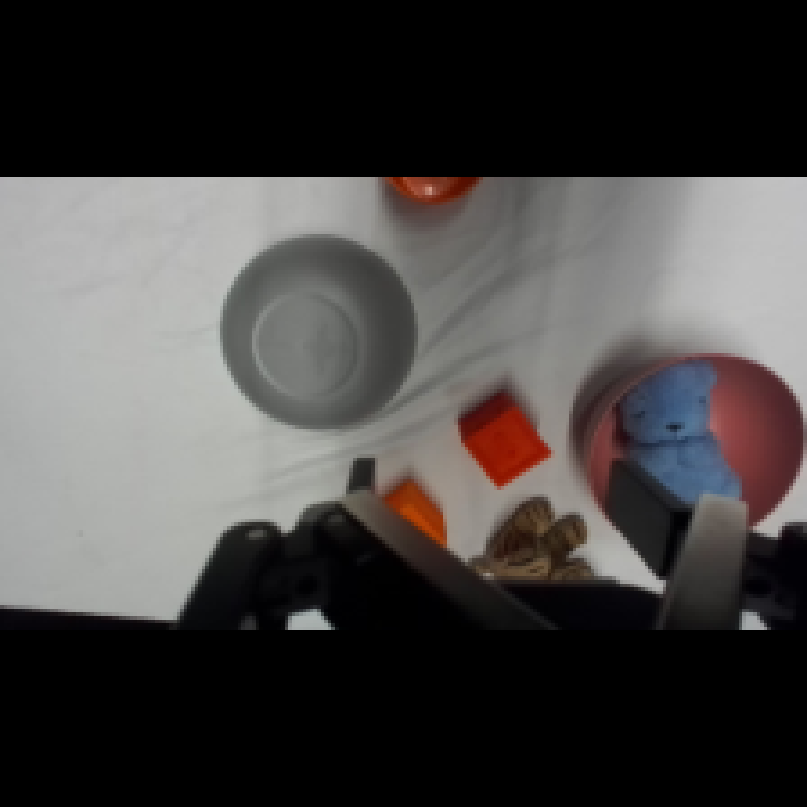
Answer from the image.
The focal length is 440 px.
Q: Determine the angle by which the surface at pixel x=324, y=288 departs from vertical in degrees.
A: 59
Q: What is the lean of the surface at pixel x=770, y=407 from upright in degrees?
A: 23
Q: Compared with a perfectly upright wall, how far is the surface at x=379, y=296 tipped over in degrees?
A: 37
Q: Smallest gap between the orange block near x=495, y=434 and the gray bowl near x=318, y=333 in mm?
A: 67
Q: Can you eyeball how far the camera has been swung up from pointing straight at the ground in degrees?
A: 14
